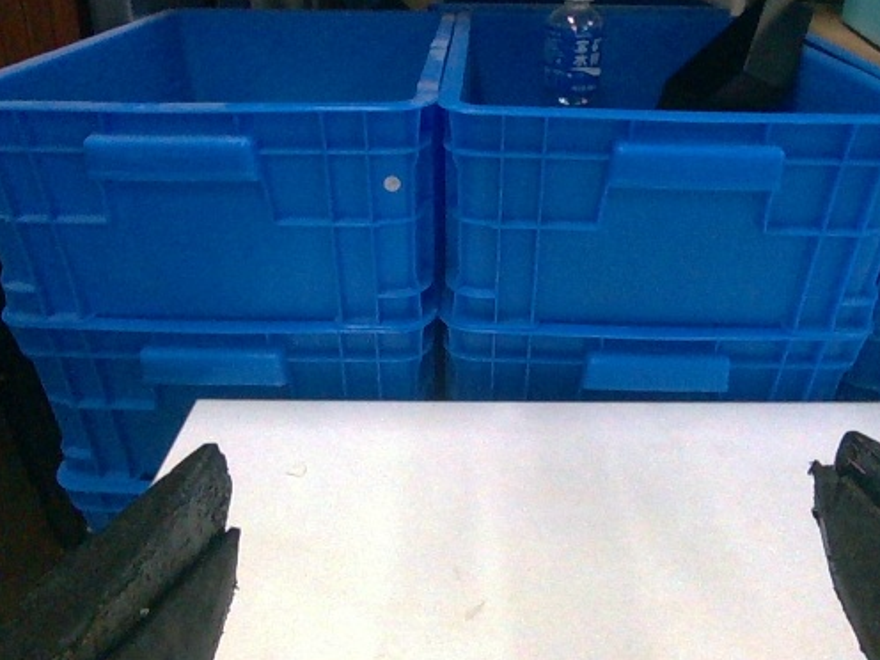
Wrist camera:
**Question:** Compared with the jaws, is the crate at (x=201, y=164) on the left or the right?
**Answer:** Left

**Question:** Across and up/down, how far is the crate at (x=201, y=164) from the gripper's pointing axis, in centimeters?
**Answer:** 16.4 centimeters to the left and 7.3 centimeters down

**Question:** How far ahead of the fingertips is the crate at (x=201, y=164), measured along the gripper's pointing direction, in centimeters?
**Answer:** 33.7 centimeters

